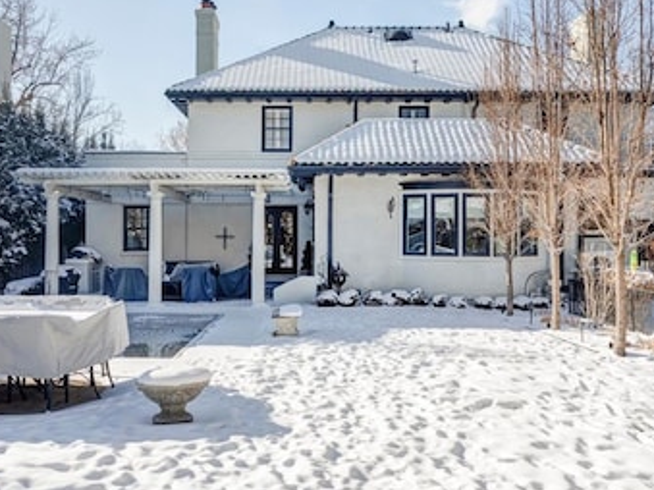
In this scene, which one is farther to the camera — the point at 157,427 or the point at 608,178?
the point at 608,178

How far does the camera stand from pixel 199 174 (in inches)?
547

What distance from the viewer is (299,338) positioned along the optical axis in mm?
10526

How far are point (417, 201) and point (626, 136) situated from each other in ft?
21.1

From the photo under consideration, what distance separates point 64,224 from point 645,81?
58.8ft

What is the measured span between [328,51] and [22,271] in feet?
42.7

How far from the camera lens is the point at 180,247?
1964 cm

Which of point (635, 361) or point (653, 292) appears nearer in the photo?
point (635, 361)

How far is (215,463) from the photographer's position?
5.17 meters

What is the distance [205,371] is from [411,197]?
969 centimetres

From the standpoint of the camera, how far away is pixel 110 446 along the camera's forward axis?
5.53 m

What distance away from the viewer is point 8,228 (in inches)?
690

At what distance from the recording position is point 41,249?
759 inches

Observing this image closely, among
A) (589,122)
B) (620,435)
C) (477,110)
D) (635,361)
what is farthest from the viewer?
(477,110)

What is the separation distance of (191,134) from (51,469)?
1528cm

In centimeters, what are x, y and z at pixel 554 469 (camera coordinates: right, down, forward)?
(193, 190, 518)

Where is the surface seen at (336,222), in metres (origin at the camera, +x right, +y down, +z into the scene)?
(0.24, -0.61, 15.23)

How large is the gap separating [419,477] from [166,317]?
31.1ft

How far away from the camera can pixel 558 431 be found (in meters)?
6.05

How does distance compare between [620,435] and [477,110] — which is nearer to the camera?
[620,435]

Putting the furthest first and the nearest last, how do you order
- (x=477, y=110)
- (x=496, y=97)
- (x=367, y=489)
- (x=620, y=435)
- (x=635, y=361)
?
(x=477, y=110) → (x=496, y=97) → (x=635, y=361) → (x=620, y=435) → (x=367, y=489)

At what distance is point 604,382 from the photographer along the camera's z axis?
7793mm

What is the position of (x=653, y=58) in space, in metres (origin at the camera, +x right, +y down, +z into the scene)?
(4.81, -2.76, 8.56)
